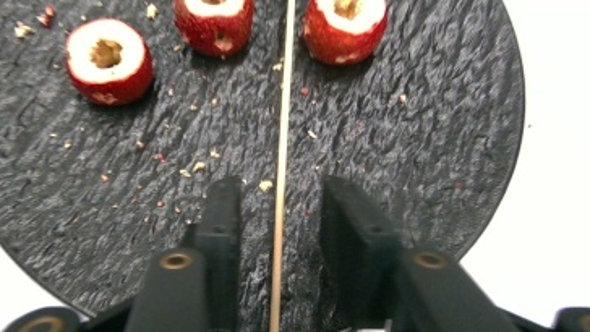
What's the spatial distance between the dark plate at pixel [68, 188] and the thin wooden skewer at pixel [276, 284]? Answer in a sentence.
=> Measured point to point, the dark plate at pixel [68, 188] and the thin wooden skewer at pixel [276, 284] are 7.7 centimetres apart.
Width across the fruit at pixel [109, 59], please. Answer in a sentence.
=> The true width of the fruit at pixel [109, 59] is 2.8 centimetres.
